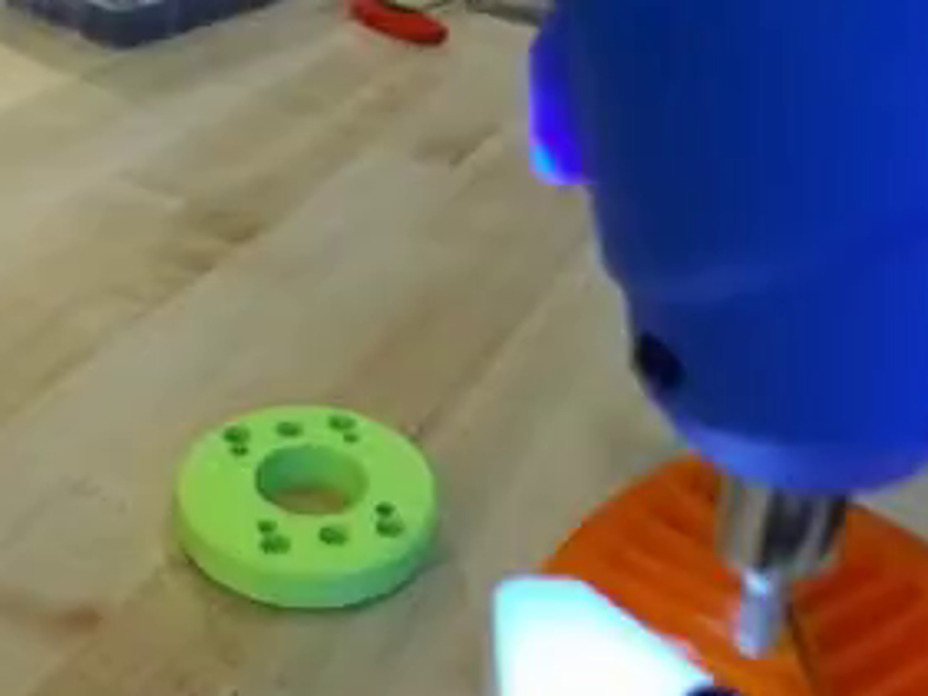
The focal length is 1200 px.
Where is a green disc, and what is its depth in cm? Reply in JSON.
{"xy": [305, 483], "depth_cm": 42.8}
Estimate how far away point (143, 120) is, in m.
0.667
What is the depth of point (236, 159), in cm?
64.0
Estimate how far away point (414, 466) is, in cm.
42.1
